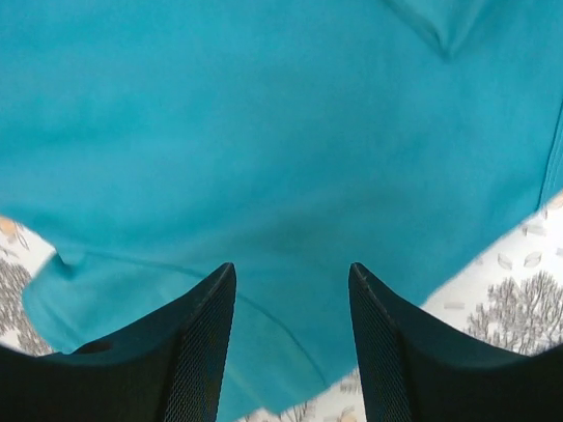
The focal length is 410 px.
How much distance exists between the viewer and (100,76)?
210 mm

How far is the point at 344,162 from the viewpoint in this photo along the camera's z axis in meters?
0.19

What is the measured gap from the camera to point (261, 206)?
20.5 centimetres

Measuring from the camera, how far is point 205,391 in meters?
0.10

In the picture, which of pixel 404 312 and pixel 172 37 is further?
pixel 172 37

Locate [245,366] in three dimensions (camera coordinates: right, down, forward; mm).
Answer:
(-20, 88, 229)

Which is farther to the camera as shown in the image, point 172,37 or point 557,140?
point 172,37

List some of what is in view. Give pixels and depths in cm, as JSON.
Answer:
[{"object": "teal cloth", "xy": [223, 121], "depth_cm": 19.9}]

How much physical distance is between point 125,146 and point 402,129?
0.14 metres

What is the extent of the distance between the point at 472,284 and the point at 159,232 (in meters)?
0.16

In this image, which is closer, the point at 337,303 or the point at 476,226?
the point at 476,226

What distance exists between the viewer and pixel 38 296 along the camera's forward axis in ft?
0.77

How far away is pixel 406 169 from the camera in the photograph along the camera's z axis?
0.18m

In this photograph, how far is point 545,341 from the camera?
0.624 ft

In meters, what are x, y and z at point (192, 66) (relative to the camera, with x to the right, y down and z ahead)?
(-0.042, -0.068, 0.195)

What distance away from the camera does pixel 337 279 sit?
20.6 centimetres

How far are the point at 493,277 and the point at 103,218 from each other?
8.10 inches

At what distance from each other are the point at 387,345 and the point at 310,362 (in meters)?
0.15
